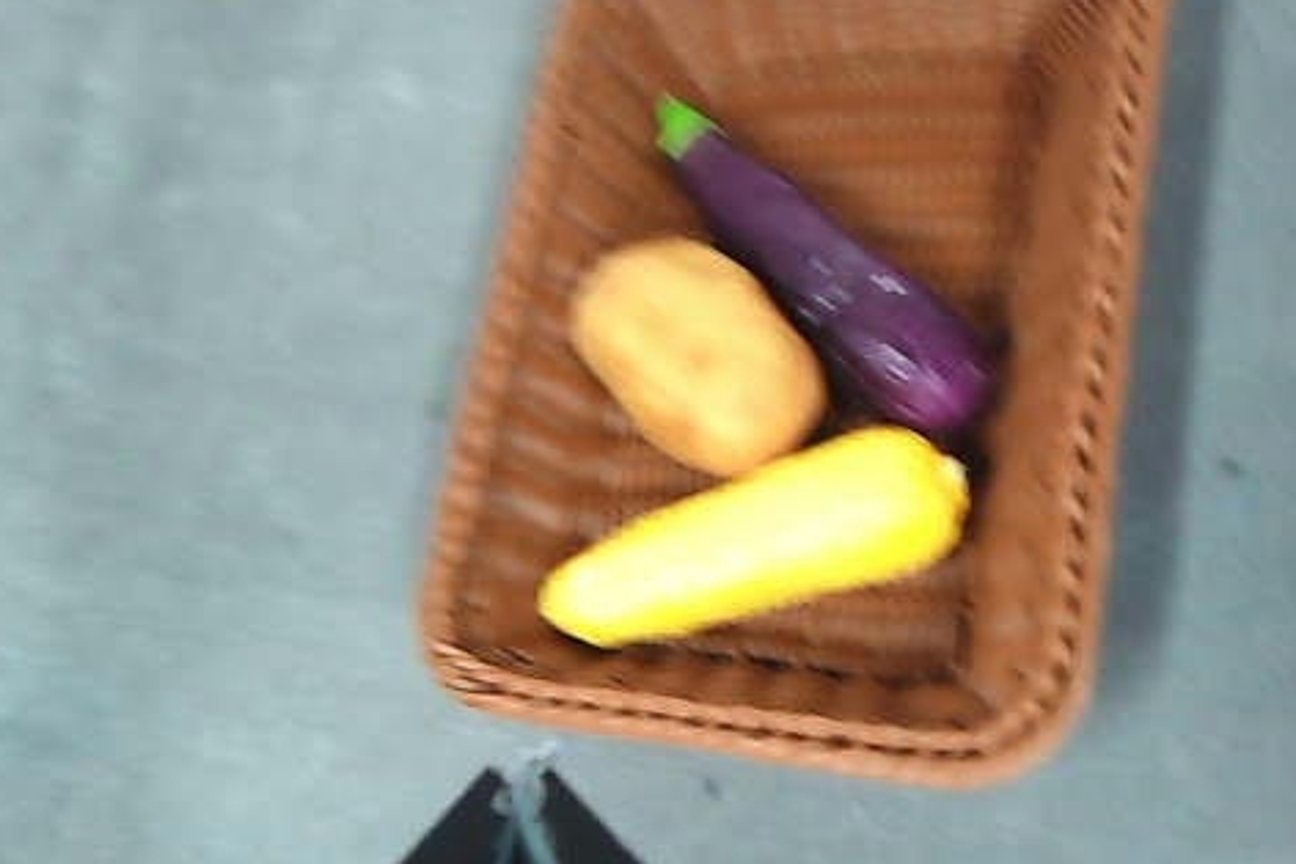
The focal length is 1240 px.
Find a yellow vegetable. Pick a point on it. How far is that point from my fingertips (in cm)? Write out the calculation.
Where the fingertips would meet: at (532, 793), depth ~ 13.4 cm
Yellow vegetable: at (763, 537), depth ~ 37.1 cm
Ahead = object depth - fingertip depth = 37.1 - 13.4 = 23.7 cm
Right of the fingertips ~ 6.9 cm
Down from the fingertips ~ -3.1 cm
Total distance = sqrt(ahead**2 + right**2 + down**2) = sqrt(23.7**2 + 6.9**2 + (-3.1)**2) = 24.9 cm
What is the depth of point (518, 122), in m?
0.506
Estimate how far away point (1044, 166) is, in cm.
40.7
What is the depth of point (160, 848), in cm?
46.6
